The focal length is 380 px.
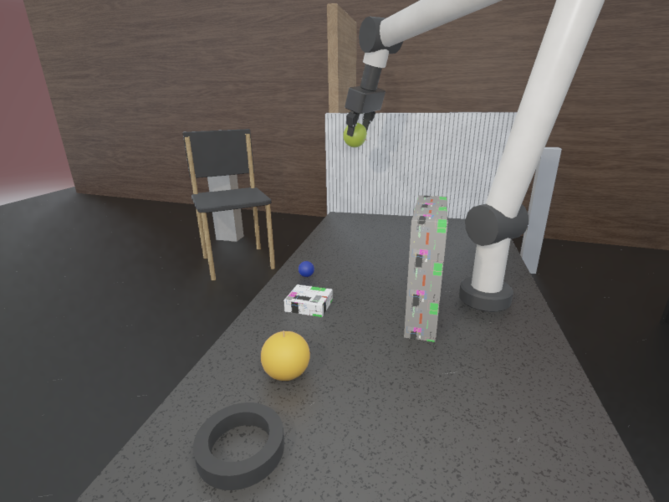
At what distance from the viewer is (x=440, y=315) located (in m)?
0.777

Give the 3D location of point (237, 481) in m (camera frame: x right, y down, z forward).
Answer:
(-0.110, 0.263, 0.432)

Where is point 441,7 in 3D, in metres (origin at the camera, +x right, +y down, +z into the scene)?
(0.216, -0.488, 0.758)

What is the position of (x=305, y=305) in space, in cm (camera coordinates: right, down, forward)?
(-5.9, 11.3, 77.7)

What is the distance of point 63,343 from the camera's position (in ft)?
5.738

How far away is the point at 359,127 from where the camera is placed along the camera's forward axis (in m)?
1.118

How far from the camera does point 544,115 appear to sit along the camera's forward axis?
24.29 inches

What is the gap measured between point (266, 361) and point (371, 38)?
83.4 cm

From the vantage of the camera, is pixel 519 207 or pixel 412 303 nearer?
pixel 412 303

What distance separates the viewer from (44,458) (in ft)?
3.889

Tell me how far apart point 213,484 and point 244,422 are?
0.298ft

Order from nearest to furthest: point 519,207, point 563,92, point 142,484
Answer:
point 142,484
point 563,92
point 519,207

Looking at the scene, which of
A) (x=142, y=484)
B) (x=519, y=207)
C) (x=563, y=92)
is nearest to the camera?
(x=142, y=484)

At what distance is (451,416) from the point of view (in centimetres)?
53.2

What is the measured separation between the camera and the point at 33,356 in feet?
5.447

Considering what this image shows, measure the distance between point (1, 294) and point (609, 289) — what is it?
11.514ft

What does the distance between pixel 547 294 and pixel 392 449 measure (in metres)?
1.964

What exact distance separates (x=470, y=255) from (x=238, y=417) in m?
0.780

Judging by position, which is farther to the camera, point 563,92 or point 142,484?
point 563,92

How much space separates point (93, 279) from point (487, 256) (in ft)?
8.013

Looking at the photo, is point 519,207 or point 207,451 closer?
point 207,451

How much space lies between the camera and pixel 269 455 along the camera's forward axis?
450 millimetres

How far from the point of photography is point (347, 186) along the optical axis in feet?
4.708
